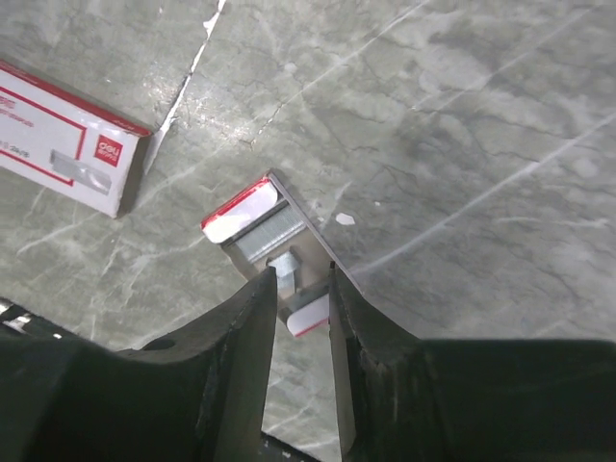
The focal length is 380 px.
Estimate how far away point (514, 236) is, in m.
0.163
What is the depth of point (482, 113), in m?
0.145
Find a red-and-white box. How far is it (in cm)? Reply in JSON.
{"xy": [63, 141], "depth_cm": 15.0}
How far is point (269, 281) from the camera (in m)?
0.128
